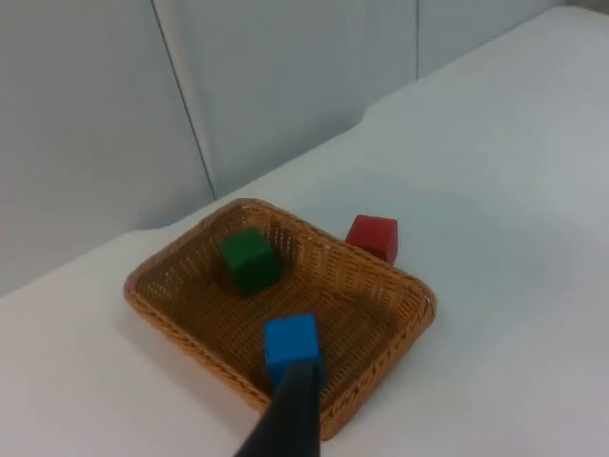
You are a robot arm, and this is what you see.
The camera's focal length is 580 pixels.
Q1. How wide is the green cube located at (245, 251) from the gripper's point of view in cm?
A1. 5.0 centimetres

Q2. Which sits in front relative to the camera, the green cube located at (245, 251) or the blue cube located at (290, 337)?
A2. the blue cube

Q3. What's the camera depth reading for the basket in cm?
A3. 60.9 centimetres

